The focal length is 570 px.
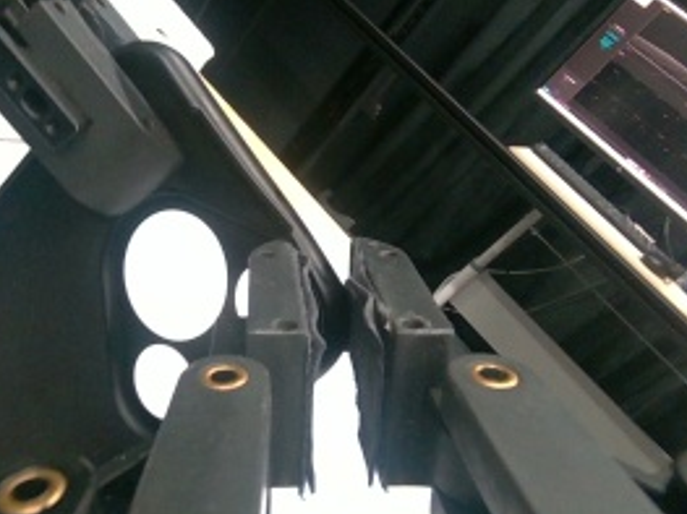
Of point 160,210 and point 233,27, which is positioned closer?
point 160,210

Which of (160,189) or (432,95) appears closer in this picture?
(160,189)

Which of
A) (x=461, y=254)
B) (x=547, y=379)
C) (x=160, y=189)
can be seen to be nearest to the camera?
(x=160, y=189)

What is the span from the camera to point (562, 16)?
1.91 m

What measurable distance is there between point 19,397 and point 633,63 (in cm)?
171.2

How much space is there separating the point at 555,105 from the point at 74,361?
170.3 cm

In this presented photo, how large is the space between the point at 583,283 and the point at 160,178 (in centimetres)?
193.1

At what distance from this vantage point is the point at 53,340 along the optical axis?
94 millimetres

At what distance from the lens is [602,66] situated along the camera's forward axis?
5.131 feet

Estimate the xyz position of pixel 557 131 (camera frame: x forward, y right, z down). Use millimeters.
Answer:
(1982, 703, -418)

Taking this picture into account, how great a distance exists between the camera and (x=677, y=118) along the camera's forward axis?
1.51m

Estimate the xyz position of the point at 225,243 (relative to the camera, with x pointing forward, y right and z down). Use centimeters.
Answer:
(11.1, -2.4, -0.3)

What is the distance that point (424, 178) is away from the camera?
2156 millimetres

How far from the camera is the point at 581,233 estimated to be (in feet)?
3.68

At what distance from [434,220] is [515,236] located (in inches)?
21.86

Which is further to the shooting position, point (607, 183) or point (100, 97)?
point (607, 183)

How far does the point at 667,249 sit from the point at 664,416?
2.056ft

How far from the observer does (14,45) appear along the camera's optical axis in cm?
9.6

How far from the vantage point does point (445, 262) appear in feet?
7.32

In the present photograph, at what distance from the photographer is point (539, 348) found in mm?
1796

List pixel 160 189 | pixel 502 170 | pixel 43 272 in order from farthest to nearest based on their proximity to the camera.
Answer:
pixel 502 170 > pixel 160 189 > pixel 43 272

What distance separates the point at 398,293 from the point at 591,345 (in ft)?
6.61

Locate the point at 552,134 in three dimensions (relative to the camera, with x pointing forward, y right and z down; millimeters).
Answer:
(1988, 689, -411)
